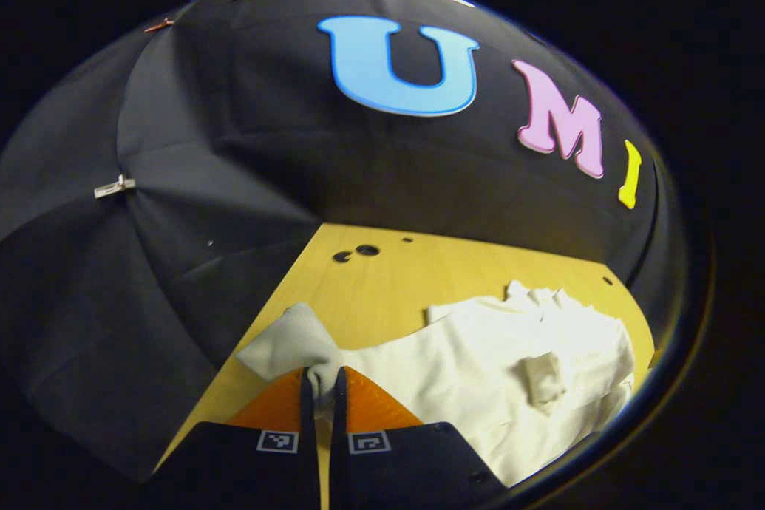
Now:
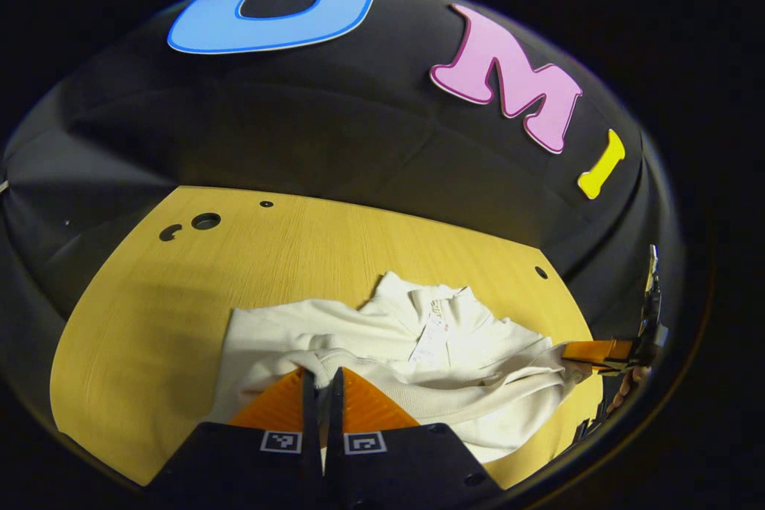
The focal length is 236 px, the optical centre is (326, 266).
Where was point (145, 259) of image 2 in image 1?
[326, 274]
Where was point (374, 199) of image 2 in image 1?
[484, 235]
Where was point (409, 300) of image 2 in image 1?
[527, 301]
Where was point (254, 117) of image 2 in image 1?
[408, 169]
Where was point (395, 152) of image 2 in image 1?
[499, 197]
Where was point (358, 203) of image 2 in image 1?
[472, 239]
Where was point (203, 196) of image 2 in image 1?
[352, 232]
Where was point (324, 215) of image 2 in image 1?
[453, 248]
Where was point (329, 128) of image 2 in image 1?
[458, 180]
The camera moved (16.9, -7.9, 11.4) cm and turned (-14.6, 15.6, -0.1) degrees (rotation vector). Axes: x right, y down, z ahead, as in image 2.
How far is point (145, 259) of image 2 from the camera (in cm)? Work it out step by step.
In image 1: (326, 274)
Lens distortion: too large to triangulate
Estimated depth ≈ 29.2 cm
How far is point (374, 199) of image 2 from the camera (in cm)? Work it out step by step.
In image 1: (484, 235)
Lens distortion: too large to triangulate
Estimated depth ≈ 46.1 cm
